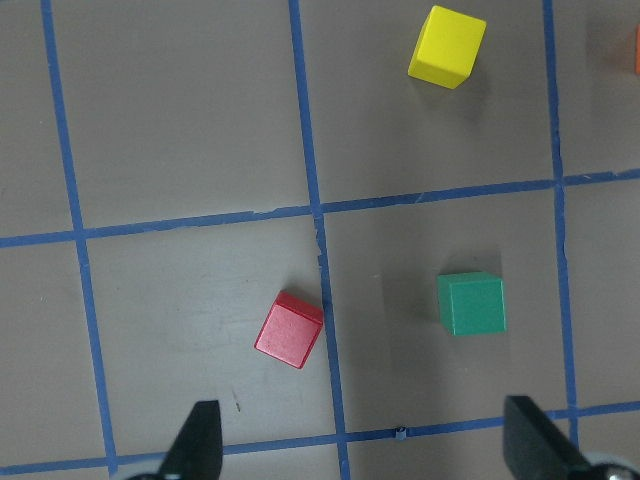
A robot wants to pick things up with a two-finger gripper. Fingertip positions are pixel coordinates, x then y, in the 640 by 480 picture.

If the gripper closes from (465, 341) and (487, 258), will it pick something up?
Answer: Yes

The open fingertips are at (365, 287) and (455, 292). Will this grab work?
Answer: No

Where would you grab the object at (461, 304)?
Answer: [[426, 297], [507, 286]]

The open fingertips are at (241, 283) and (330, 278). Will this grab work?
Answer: No

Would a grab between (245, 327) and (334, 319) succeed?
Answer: Yes

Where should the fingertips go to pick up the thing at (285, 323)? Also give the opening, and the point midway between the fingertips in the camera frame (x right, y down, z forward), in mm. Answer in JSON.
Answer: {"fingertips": [[257, 311], [323, 342]], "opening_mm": 71, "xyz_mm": [-31, 83, 451]}

